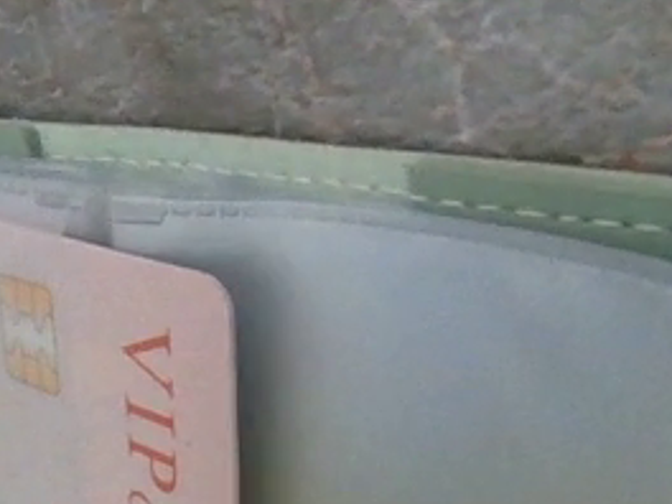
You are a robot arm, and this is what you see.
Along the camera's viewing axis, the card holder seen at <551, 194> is 7.6 centimetres out.
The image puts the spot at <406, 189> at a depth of 8.3 centimetres.
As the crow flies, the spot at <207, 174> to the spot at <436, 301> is 2.6 centimetres.
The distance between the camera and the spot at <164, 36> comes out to 9.5 centimetres.
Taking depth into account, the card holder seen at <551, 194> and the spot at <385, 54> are 1.8 centimetres apart.
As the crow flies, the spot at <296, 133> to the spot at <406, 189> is 1.2 centimetres.
